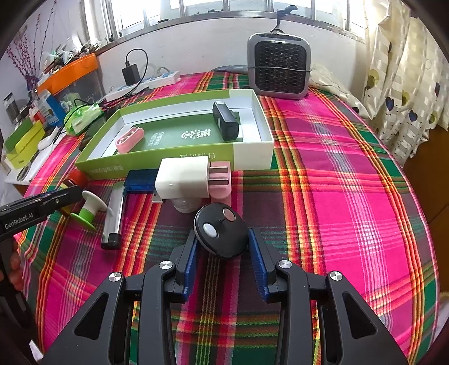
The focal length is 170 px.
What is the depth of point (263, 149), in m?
0.150
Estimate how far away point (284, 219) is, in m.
0.135
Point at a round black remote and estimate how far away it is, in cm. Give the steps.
Location: (220, 230)
Endpoints: (199, 209), (242, 252)
Size in the image = sqrt((242 - 199)^2 + (252 - 209)^2) = 61 px
Real size: about 4.0 cm
Distance from the camera = focal length * real size / size in the image = 170 * 4.0 / 61 = 11.1 cm
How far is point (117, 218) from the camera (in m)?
0.136
